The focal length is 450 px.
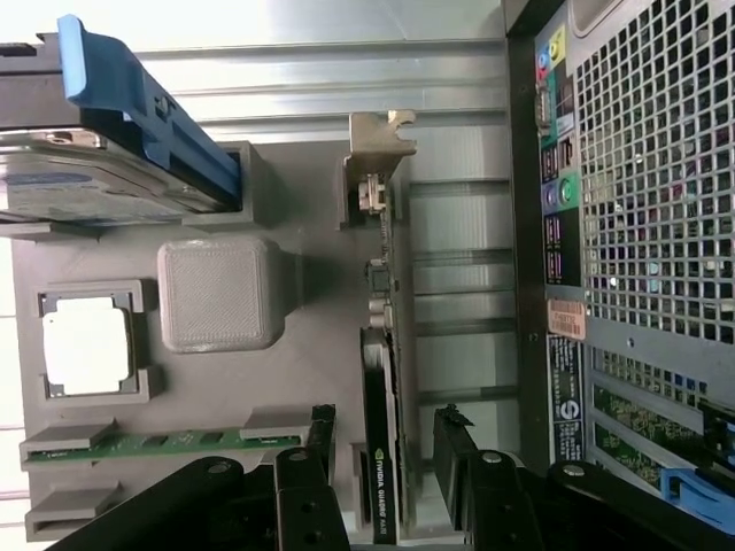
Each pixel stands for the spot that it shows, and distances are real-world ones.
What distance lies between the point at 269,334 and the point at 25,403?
0.216m

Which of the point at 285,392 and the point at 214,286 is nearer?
the point at 214,286

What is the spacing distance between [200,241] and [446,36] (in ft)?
0.692

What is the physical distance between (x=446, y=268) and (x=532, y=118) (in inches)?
3.60

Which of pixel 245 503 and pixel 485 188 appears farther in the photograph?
pixel 485 188

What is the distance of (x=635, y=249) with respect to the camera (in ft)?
0.539

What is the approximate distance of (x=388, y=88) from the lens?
255 millimetres

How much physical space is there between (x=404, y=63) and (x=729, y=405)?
0.718 ft

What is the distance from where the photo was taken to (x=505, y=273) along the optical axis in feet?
0.852

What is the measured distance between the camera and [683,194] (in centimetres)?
13.9

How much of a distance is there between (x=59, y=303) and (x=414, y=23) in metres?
0.243

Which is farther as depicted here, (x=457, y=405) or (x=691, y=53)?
(x=457, y=405)

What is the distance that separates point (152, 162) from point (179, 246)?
0.030 metres

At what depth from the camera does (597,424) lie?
233mm

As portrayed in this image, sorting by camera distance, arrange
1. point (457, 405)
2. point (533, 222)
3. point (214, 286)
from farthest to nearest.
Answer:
point (457, 405)
point (533, 222)
point (214, 286)

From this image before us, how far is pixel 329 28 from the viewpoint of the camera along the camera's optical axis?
0.253 metres

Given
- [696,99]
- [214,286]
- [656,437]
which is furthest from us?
[656,437]

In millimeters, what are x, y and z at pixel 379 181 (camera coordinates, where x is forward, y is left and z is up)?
(170, -5, 37)

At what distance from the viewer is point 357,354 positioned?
0.831 feet

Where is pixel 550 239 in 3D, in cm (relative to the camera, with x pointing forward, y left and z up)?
(23.4, -9.5, 2.2)

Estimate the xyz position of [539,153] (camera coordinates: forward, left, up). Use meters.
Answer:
(0.239, -0.092, 0.068)

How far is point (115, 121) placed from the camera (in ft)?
0.338

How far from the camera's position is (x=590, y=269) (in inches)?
7.74
